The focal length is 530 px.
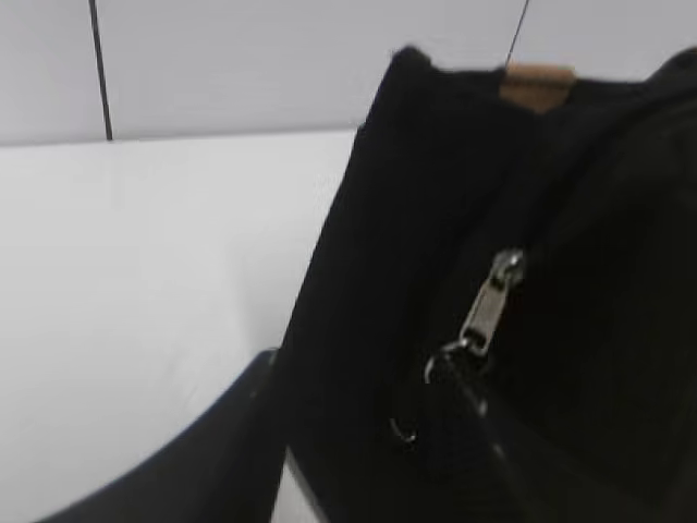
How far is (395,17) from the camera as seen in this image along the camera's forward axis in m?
0.487

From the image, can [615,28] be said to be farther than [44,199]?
Yes

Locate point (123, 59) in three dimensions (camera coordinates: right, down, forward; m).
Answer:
(-0.181, -0.149, 0.429)

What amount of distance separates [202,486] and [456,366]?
0.056 metres

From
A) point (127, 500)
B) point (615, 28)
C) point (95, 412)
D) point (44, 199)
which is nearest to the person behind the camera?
point (127, 500)

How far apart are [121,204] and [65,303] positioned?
0.108 m

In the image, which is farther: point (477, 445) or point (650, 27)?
point (650, 27)

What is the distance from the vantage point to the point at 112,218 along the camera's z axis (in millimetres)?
388

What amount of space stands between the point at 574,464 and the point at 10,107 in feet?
1.609

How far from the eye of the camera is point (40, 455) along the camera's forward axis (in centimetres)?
24.1

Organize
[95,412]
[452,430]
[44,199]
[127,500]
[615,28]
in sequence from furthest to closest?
[615,28]
[44,199]
[95,412]
[452,430]
[127,500]

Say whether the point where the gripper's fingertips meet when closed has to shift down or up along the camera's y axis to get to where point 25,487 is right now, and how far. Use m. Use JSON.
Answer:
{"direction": "down", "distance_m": 0.070}

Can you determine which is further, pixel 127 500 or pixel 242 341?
pixel 242 341

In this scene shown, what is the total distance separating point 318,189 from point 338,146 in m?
0.085

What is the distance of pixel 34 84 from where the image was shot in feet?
1.401

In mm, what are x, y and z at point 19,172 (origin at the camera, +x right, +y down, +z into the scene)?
(-257, -57, 417)

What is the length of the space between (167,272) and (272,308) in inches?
2.96

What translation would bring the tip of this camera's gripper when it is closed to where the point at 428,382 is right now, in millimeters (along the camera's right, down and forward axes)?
(14, -3, -6)

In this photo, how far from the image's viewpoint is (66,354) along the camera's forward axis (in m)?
0.288

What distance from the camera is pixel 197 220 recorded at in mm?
402

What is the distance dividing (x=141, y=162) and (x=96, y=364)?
218 millimetres

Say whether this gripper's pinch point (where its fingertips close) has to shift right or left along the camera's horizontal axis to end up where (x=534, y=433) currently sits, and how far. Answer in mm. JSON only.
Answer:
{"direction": "right", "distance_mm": 27}

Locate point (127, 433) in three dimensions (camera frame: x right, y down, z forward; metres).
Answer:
(-0.107, 0.089, 0.257)

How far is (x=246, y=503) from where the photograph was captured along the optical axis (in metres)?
0.080

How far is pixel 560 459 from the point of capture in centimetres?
7.8

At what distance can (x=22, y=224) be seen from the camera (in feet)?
1.205

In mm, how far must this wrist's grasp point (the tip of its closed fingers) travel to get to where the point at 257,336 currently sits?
209
